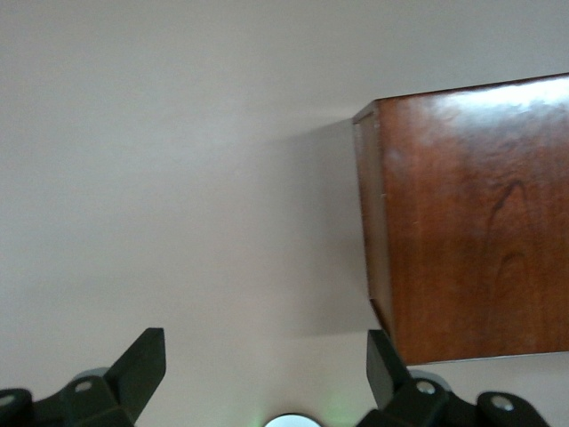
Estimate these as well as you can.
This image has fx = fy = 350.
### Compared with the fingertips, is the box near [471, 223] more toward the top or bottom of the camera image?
top

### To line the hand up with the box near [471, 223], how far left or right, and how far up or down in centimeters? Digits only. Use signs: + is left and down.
-23.4, -3.2

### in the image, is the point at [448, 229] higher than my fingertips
yes

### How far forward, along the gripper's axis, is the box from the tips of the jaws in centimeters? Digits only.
25.7

